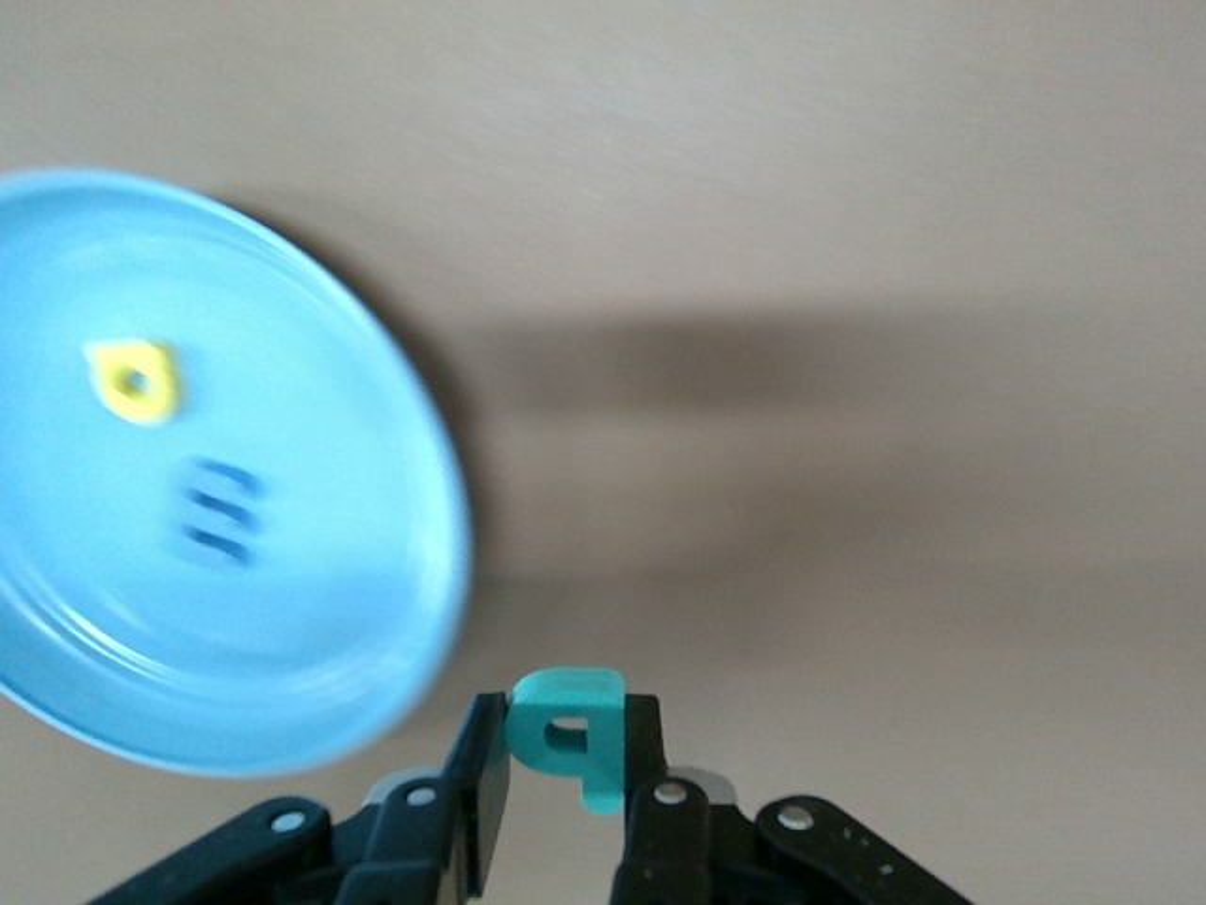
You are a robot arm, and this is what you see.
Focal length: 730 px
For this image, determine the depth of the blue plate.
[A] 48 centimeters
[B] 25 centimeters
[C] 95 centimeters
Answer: [B] 25 centimeters
